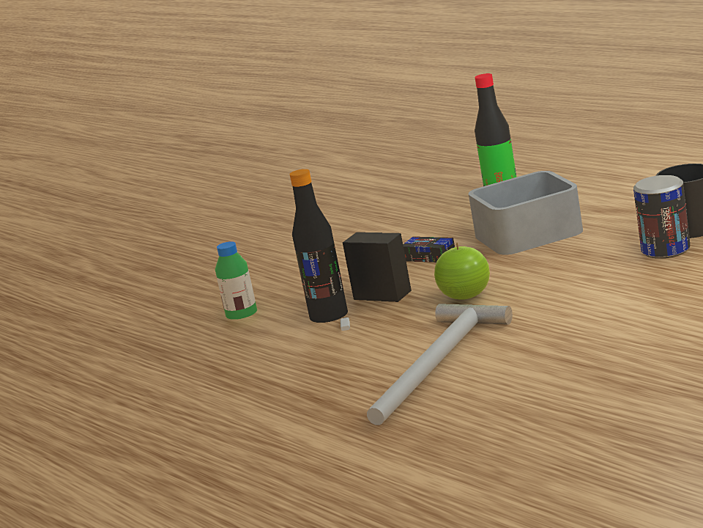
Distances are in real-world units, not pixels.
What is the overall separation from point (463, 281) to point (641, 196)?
29.6 centimetres

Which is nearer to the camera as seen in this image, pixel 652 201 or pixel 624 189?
pixel 652 201

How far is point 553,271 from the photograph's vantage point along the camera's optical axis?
2279 mm

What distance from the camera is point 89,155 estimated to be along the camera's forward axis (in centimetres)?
348.9

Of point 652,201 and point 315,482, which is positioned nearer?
point 315,482

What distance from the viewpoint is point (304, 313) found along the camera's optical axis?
230.9cm

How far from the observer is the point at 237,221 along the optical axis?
2.810m

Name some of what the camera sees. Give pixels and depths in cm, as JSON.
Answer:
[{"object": "box", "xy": [377, 266], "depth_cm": 227.3}, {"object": "hammer", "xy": [437, 352], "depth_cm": 202.8}]

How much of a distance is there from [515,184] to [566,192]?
13.1cm

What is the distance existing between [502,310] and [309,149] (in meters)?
1.160

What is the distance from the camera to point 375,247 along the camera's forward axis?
2.261 metres

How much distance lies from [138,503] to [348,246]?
2.027 feet

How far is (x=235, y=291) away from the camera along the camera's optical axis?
232.1 centimetres

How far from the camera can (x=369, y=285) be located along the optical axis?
2296mm

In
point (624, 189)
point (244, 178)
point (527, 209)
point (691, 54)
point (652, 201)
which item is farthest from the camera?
point (691, 54)

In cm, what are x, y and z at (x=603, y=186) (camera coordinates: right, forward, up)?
(44.0, 260.7, 13.5)

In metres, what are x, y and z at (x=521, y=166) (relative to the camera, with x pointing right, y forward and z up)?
(0.319, 2.800, 0.182)

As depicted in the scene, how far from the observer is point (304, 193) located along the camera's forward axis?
7.228 ft
